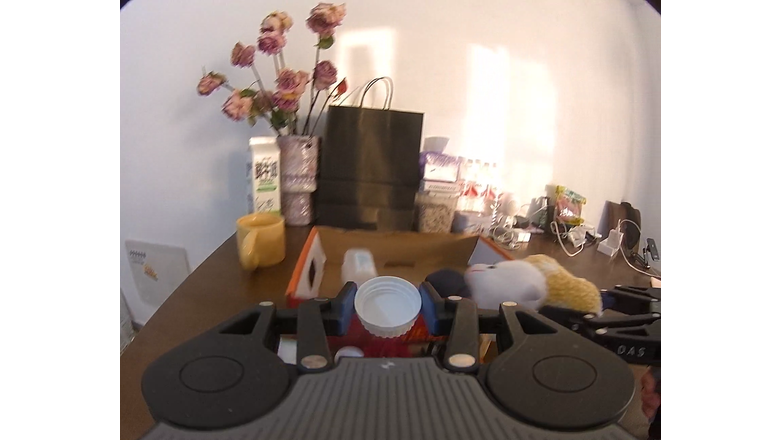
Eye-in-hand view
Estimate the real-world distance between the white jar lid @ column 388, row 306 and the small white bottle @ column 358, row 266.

Approximately 8.1 inches.

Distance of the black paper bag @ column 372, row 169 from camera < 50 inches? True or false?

True.

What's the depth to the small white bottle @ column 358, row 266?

Approximately 12.9 inches.

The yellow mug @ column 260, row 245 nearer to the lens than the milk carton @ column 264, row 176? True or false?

True.

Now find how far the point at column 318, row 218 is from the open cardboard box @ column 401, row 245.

Approximately 11.5 inches.

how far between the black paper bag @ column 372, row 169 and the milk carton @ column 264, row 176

Approximately 10.9 inches.

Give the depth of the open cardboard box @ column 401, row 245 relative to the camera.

Approximately 18.8 inches.

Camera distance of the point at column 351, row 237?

Approximately 18.0 inches.

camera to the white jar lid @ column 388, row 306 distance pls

Approximately 5.0 inches.

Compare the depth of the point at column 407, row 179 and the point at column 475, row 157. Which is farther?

The point at column 475, row 157.

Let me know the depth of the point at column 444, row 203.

Approximately 27.3 inches.

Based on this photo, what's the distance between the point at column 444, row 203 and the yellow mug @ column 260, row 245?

Approximately 19.2 inches.

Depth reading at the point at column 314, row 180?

Approximately 25.4 inches.

